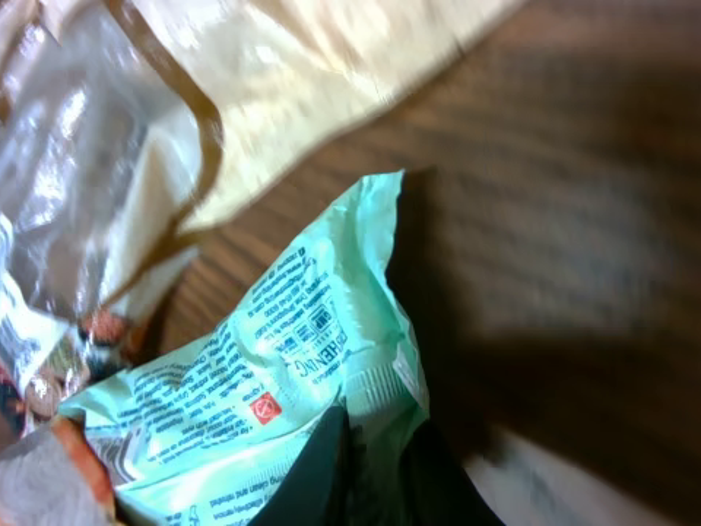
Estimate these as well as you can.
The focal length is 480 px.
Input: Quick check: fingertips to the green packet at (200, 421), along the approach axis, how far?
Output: Something like 13 mm.
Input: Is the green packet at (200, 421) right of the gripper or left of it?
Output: I'd say left.
